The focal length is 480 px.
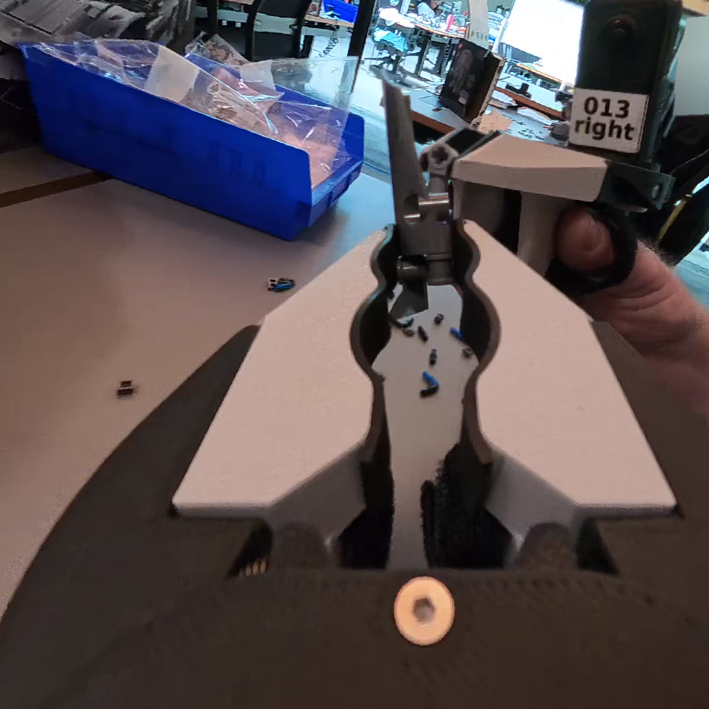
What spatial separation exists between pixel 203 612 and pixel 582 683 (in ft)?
0.123

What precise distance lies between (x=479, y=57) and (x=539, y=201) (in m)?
1.870

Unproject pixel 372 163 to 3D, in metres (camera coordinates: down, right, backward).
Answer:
(-1.228, 0.123, -2.912)

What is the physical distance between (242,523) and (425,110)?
6.126 ft

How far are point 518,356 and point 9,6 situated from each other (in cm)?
56.3

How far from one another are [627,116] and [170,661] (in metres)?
0.269

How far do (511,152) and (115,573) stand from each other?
0.136m

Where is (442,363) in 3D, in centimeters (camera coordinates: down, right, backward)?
(0.4, 7.7, -41.1)

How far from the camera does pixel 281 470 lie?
73mm

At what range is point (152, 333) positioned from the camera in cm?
35.9

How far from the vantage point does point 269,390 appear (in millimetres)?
84

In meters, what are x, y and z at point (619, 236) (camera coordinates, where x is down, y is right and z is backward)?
(-0.047, 0.105, -0.171)

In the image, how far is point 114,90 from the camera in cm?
44.1

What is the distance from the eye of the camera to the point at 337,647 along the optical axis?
0.173 ft

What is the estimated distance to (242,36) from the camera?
240.9cm

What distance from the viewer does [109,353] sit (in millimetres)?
337

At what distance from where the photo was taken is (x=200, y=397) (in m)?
0.085

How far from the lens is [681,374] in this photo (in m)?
0.253
